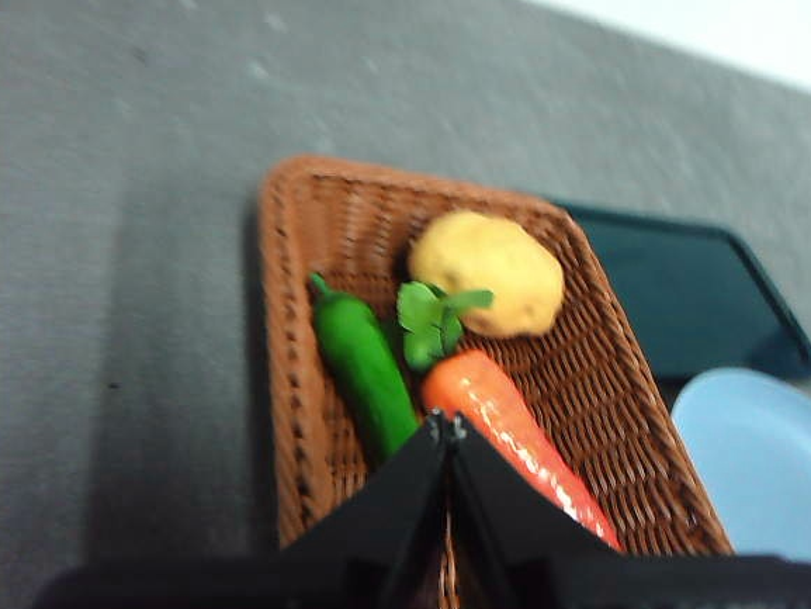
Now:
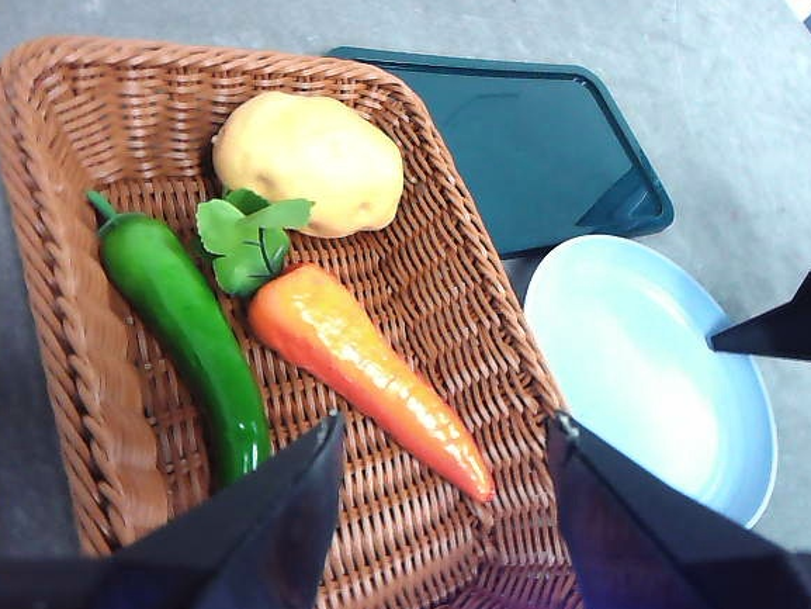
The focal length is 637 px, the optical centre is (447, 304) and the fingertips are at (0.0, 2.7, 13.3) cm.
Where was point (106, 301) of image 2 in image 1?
[313, 359]
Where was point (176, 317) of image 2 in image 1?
[367, 378]
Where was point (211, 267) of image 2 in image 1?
[400, 342]
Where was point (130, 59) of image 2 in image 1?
[357, 176]
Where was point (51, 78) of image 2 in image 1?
[302, 183]
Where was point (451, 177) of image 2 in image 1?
[607, 294]
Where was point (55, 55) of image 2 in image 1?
[307, 166]
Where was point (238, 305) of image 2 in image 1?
[409, 383]
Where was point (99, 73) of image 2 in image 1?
[333, 185]
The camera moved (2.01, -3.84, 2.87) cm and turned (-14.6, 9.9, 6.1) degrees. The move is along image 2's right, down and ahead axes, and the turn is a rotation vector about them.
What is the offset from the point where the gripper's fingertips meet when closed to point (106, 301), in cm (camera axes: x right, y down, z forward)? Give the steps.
Same point in image 1: (313, 359)
Lens distortion: small
With the camera's turn undone = (313, 359) rotated by (14.6, -9.9, -6.1) degrees = (189, 215)
Parallax in y = 215 - 301 = -86 px
Pixels from centre = 215 - 304 = -89 px
Depth = (focal length · move down - pixels from centre · move ahead) / parallax = (637 · (-3.84) - (-89) · 2.87) / (-86) = (-2446.08 - (-255.43)) / (-86) = -2190.65 / (-86) = 25.5 cm
Right of the camera = (x - centre x) · depth / focal length = (106 - 447) · 25.5 / 637 = -13.7 cm
Down from the camera = (y - centre y) · depth / focal length = (301 - 304) · 25.5 / 637 = -0.1 cm
From the fingertips = (right, down, depth) - fingertips = (-13.7, -0.1, 25.5) - (0.0, 2.7, 13.3) = (-13.7, -2.8, 12.2) cm
Between the fingers? no
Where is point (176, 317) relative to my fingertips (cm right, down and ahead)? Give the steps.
Same point in image 1: (367, 378)
Lens distortion: small
With the camera's turn undone = (367, 378) rotated by (14.6, -9.9, -6.1) degrees = (251, 229)
Parallax in y = 229 - 317 = -88 px
Pixels from centre = 229 - 304 = -75 px
Depth = (focal length · move down - pixels from centre · move ahead) / parallax = (637 · (-3.84) - (-75) · 2.87) / (-88) = (-2446.08 - (-215.25)) / (-88) = -2230.83 / (-88) = 25.4 cm
Right of the camera = (x - centre x) · depth / focal length = (176 - 447) · 25.4 / 637 = -10.8 cm
Down from the camera = (y - centre y) · depth / focal length = (317 - 304) · 25.4 / 637 = 0.5 cm
From the fingertips = (right, down, depth) - fingertips = (-10.8, 0.5, 25.4) - (0.0, 2.7, 13.3) = (-10.8, -2.2, 12.1) cm
Between the fingers? no
